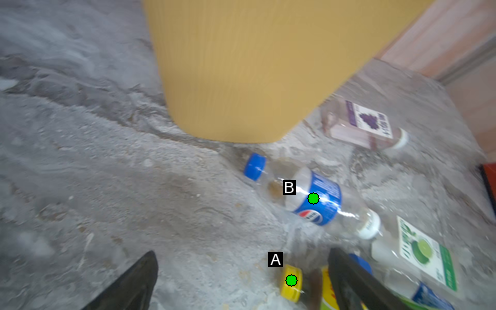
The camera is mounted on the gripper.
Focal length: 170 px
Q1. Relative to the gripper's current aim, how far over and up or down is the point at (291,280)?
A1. Right: 52mm / down: 100mm

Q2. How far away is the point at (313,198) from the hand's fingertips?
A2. 130mm

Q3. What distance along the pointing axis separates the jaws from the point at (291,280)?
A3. 48mm

